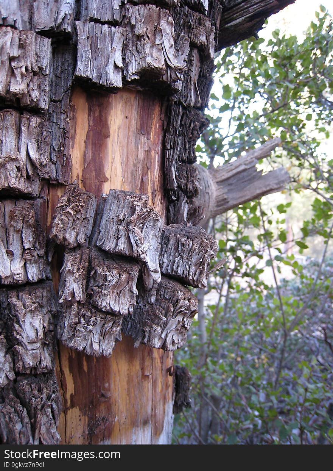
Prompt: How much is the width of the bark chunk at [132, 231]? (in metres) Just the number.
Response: 0.057

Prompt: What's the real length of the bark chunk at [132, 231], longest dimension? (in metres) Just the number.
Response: 0.085

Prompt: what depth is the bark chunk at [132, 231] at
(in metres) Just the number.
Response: 0.425

